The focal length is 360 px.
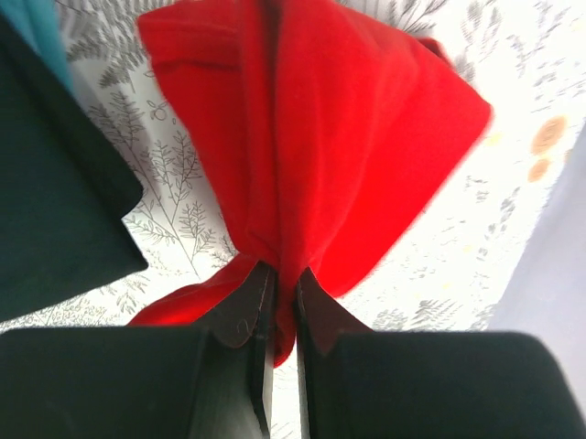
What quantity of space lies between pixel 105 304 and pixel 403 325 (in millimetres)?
345

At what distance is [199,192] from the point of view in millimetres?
247

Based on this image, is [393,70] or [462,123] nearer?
[393,70]

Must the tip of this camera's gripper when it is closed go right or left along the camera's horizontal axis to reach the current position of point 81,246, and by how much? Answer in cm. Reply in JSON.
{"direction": "left", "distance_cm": 10.4}

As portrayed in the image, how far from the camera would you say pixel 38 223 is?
16.9cm

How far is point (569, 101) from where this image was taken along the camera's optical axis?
310 millimetres

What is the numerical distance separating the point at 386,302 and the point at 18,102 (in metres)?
0.375

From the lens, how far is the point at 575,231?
1.288 feet

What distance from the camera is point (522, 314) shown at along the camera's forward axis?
0.491 m

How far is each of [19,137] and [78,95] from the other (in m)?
0.051

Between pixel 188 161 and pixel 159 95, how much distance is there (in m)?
0.044

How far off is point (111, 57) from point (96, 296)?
17.6 cm

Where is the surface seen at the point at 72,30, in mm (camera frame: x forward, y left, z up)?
(171, 103, 93)

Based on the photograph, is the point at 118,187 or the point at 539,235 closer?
the point at 118,187

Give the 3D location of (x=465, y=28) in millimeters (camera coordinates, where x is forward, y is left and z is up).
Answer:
(237, -120, 130)

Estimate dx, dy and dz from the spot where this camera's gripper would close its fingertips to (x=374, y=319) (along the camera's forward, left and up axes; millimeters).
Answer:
(275, -107, -97)

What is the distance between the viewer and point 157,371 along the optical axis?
0.031m

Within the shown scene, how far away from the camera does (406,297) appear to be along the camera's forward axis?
0.418m

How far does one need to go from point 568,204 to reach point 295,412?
0.432 m

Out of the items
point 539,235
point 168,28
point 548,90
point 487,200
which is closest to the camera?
point 168,28

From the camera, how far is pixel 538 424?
0.028 m

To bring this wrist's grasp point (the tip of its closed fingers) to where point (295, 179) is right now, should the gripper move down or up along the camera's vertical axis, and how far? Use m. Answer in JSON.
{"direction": "up", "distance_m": 0.033}

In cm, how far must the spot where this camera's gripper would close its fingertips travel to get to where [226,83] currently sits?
9.0

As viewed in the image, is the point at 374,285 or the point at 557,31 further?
the point at 374,285

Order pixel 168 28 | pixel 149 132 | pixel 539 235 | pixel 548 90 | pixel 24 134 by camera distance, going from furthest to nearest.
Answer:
pixel 539 235, pixel 548 90, pixel 149 132, pixel 168 28, pixel 24 134

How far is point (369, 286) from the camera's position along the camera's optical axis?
0.379 metres

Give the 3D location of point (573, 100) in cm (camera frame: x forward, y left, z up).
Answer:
(31.1, -25.2, 10.8)
